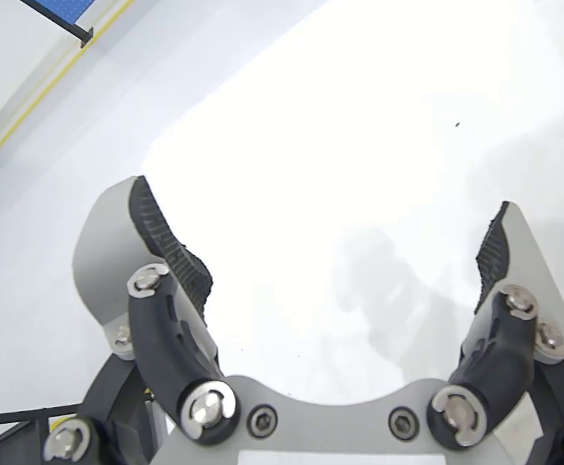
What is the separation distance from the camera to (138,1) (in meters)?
2.138

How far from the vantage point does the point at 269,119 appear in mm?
292

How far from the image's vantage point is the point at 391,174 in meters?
0.217

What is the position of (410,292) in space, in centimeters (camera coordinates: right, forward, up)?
(7.5, 19.5, -3.6)

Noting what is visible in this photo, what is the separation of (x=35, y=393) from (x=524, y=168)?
81.09 inches

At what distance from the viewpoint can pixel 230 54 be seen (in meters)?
1.439

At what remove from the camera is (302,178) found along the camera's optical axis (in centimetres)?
25.7

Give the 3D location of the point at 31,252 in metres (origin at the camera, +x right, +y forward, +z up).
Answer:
(-1.364, 1.987, -0.107)

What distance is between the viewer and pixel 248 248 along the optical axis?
0.270m

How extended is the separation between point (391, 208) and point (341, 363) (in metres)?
0.100

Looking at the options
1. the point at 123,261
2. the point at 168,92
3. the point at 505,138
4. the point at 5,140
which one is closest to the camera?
the point at 123,261

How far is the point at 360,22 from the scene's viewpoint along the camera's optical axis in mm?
260

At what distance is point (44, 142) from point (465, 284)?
2775mm

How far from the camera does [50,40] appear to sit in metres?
2.381

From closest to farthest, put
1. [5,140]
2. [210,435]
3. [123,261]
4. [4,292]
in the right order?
[210,435] → [123,261] → [4,292] → [5,140]

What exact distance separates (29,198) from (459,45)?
2.593 metres

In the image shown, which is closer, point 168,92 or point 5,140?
point 168,92

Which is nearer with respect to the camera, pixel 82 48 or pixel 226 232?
pixel 226 232

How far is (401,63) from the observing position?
0.230 metres

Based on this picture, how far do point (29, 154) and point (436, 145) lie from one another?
2901 mm

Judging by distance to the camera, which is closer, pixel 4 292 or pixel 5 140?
pixel 4 292

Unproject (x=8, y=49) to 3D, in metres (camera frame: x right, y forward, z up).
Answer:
(-1.928, 2.336, 1.265)

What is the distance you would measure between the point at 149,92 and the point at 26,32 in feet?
4.550
